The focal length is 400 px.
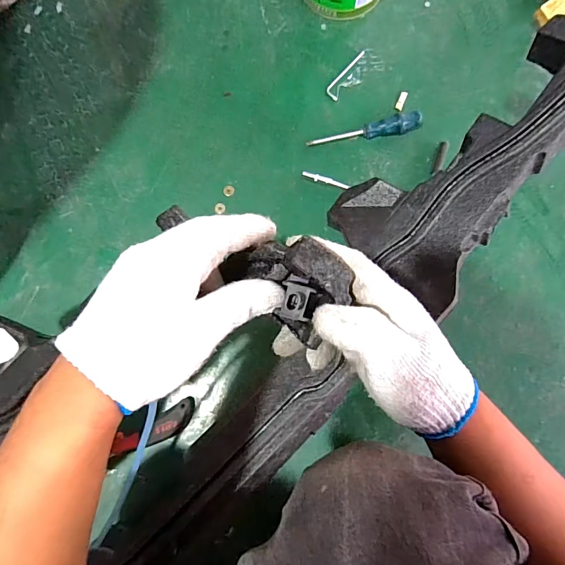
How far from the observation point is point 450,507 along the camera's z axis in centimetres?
21.2

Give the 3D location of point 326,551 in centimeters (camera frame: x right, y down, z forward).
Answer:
(2.2, 13.2, 19.6)

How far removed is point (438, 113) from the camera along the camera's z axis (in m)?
0.703

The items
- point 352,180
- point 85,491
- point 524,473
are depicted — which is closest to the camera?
point 85,491

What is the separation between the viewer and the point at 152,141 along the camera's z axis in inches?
27.74

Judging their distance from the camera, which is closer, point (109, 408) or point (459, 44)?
point (109, 408)

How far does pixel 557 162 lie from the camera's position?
67.6cm

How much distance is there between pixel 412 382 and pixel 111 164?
0.657 meters

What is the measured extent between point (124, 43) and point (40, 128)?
0.728 feet

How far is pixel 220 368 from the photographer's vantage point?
0.644 m

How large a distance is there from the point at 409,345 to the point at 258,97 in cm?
59.6

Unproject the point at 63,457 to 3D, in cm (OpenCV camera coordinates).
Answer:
(-11.8, 9.4, 21.4)

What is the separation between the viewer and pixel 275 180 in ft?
2.250

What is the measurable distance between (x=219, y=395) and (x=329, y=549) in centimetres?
46.4

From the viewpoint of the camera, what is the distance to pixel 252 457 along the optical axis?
53.6 cm

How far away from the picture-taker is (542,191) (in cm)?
68.0

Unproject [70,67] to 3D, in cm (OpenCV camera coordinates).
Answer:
(-39.1, -39.7, 73.4)

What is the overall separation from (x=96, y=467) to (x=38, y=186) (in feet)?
2.088

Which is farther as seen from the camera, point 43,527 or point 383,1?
point 383,1

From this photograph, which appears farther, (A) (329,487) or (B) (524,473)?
(B) (524,473)

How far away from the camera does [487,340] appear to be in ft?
2.114

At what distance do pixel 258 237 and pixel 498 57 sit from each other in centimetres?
68.7

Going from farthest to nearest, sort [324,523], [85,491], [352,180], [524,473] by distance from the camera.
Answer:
[352,180] → [524,473] → [85,491] → [324,523]
